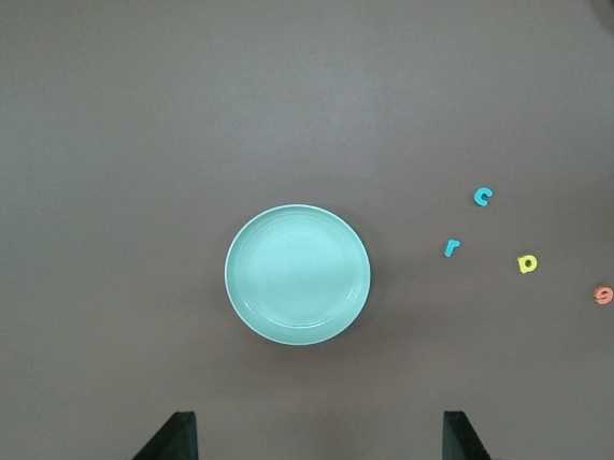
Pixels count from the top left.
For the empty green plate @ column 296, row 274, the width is 7.8 inches.
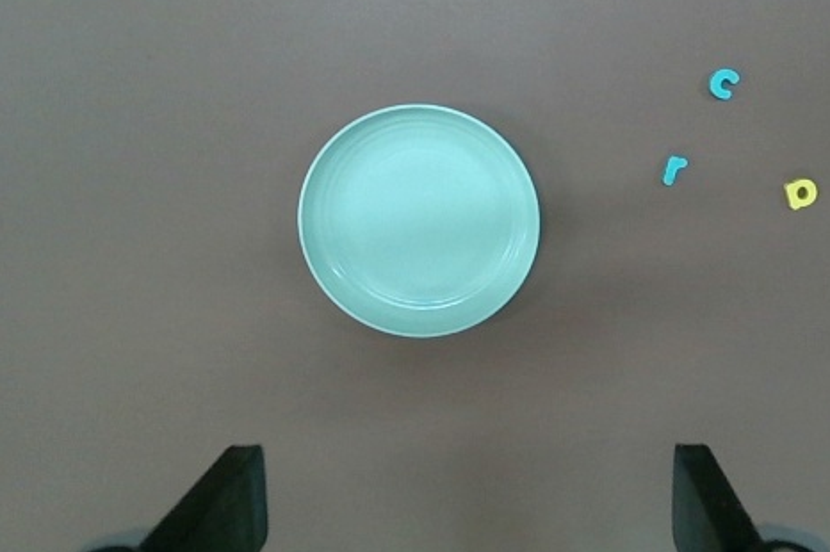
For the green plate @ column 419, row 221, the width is 7.8 inches.
